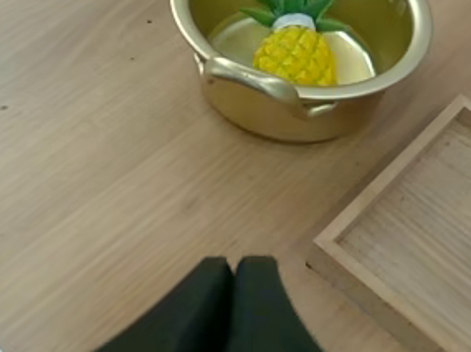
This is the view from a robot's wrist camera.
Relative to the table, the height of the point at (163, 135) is 0.000 m.
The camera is 0.326 m above the table.
